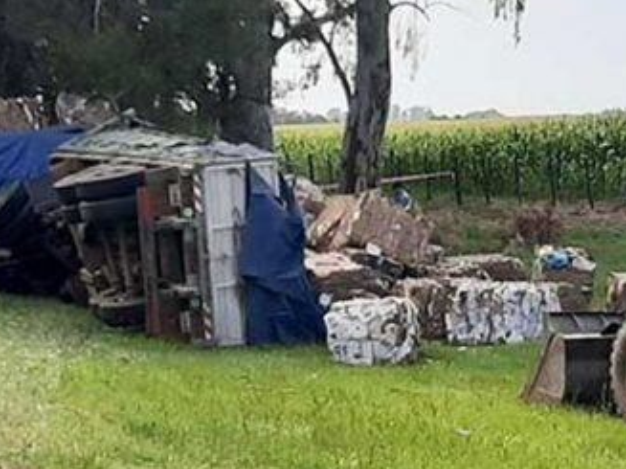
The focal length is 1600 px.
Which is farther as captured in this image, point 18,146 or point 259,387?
point 18,146

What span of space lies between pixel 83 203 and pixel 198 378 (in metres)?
5.84

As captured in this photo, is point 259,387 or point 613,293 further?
point 613,293

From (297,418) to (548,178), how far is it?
94.1 feet

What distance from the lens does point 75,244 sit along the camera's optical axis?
21.4 m

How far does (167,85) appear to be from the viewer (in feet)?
88.1

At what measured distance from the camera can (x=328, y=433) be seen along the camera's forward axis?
1179 cm

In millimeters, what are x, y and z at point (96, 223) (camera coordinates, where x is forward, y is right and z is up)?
(20304, -2763, 147)

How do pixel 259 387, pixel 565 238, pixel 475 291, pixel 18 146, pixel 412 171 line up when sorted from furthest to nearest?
pixel 412 171 > pixel 565 238 > pixel 18 146 > pixel 475 291 > pixel 259 387

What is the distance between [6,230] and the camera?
23.5 meters

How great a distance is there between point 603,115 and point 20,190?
1216 inches

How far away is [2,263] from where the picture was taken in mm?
23687

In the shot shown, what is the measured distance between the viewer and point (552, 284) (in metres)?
21.2

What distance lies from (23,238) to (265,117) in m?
8.70

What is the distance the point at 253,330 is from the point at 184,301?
35.4 inches

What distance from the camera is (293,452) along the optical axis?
10.9 meters

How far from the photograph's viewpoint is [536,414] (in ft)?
44.4

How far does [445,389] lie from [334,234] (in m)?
8.01

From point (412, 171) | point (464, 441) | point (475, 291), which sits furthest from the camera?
point (412, 171)

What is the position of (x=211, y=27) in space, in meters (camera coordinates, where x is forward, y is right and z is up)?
(26.52, -1.69, 3.44)

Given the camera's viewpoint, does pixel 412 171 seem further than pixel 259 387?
Yes

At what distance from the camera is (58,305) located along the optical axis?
2242 centimetres

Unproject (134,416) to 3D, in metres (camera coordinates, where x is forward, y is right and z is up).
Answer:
(12.12, -1.36, -1.39)
